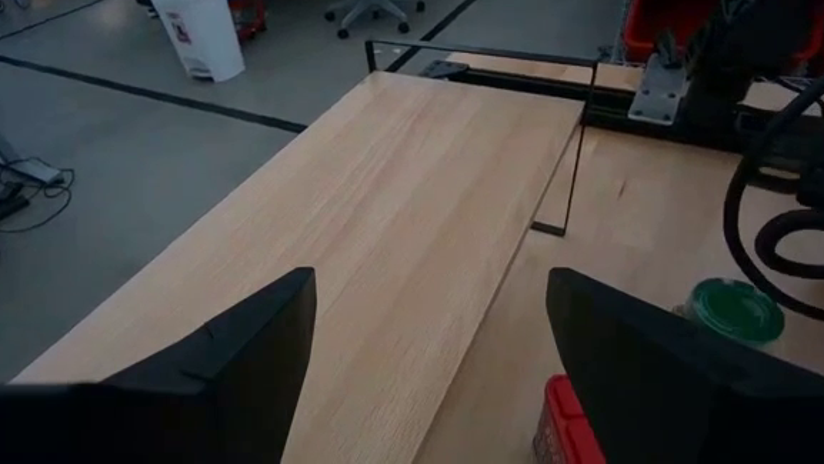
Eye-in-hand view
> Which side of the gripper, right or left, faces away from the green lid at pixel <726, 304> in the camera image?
left
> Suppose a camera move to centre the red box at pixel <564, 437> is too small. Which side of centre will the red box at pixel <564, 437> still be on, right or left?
right
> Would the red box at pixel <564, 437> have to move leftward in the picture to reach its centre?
yes
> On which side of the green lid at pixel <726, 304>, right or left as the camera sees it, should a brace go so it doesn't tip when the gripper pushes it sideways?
right
